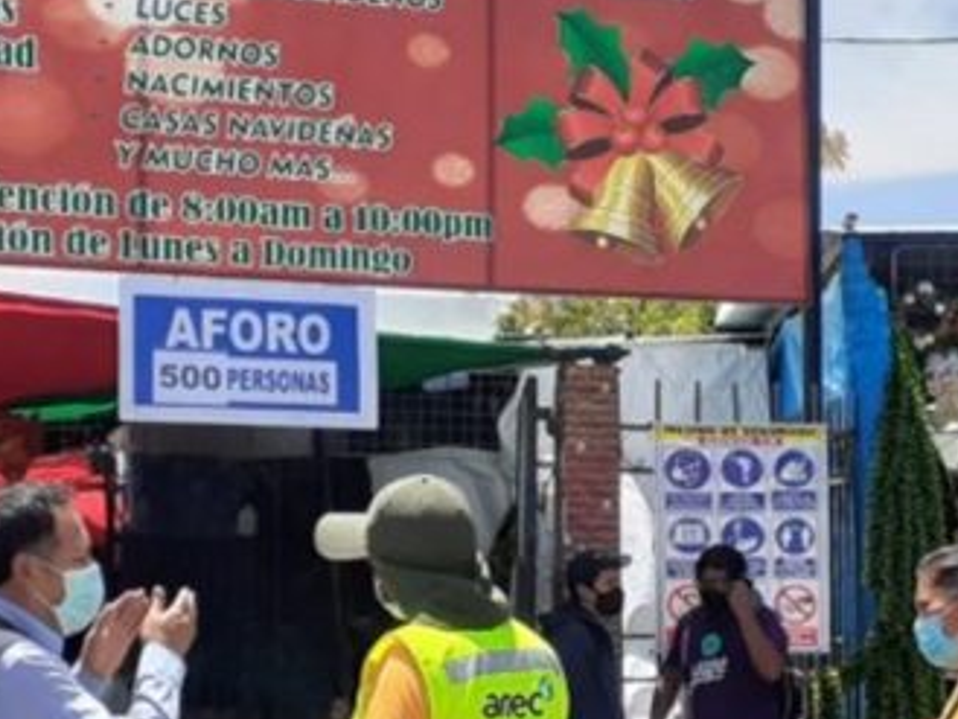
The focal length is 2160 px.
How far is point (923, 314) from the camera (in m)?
11.086
